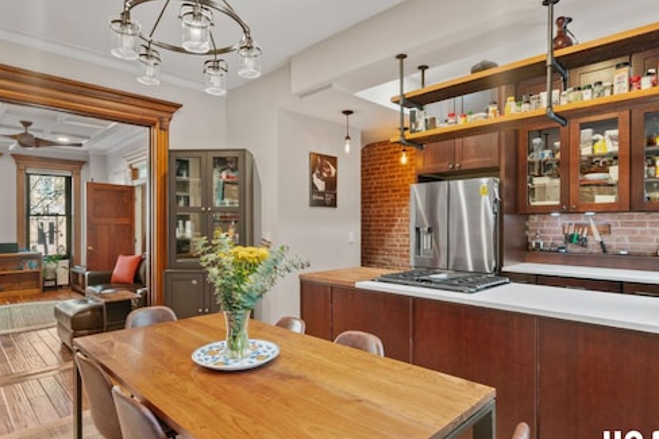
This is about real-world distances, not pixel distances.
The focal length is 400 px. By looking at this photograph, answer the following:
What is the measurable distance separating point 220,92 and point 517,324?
1.97 meters

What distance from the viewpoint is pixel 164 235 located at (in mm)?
3945

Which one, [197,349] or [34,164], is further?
[34,164]

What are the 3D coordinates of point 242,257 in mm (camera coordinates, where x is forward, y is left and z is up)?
(1462, 322, -140)

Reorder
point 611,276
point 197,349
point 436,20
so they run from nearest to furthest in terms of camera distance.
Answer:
point 197,349 → point 436,20 → point 611,276

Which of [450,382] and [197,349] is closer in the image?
[450,382]

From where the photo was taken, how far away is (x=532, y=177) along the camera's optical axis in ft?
12.5

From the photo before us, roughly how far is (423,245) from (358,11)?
2366mm

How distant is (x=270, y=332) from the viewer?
77.7 inches

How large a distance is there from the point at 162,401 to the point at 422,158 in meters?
3.81

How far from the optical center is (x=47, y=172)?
302 inches

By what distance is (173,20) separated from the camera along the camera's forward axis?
300 centimetres

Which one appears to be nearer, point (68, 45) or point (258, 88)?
point (68, 45)

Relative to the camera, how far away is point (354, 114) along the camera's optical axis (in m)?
4.16

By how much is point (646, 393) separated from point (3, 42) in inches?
180

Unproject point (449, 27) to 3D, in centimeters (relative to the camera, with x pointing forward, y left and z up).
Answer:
(245, -73, 117)

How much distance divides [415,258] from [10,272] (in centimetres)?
691

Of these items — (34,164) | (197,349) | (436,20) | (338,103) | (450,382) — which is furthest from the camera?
(34,164)

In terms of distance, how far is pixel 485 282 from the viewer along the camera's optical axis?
93.3 inches

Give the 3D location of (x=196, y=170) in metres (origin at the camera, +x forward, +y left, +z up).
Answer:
(3.96, 1.32, 0.48)

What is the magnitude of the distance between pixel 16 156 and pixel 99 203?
230 cm

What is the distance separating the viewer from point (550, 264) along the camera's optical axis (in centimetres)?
379

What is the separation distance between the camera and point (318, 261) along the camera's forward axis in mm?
4189
